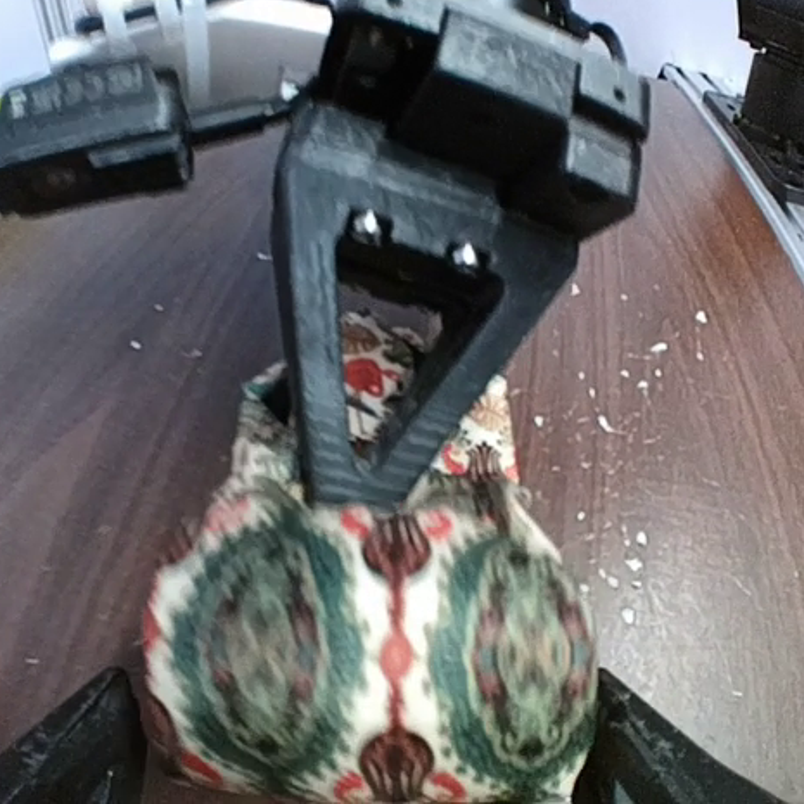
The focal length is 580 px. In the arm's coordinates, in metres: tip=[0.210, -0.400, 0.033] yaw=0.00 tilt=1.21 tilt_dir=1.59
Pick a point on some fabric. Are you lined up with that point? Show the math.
Fabric: at (343, 652)
Spot straight below the gripper: (354, 708)
Offset right in the image ≈ 0.000 m
Offset up in the image ≈ 0.000 m
Image right, in the arm's axes = (cos(yaw), sin(yaw)) = (cos(0.00), sin(0.00)) = (1.000, 0.000)
Image up, in the arm's axes = (-sin(yaw), cos(yaw)) = (0.000, 1.000)
Move = offset right * image right + offset up * image up = 0.000 * (1.000, 0.000) + 0.000 * (0.000, 1.000) = (0.000, 0.000) m
New position = tip + move = (0.210, -0.400) + (0.000, 0.000) = (0.210, -0.400) m
Distance to move = sqrt(0.000^2 + 0.000^2) = 0.000 m
Lined up (within 0.02 m)? 0.000 < 0.02, so yes
